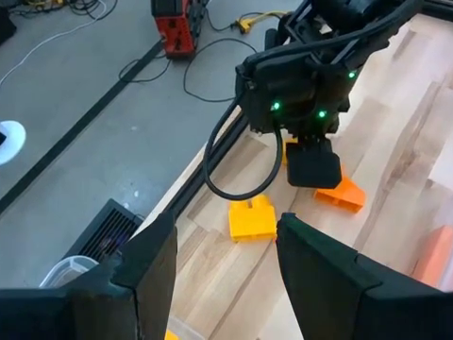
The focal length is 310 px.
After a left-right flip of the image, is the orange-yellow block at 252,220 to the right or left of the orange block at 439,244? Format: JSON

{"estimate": "right"}

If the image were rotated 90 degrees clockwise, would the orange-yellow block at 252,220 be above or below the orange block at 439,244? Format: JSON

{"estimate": "above"}

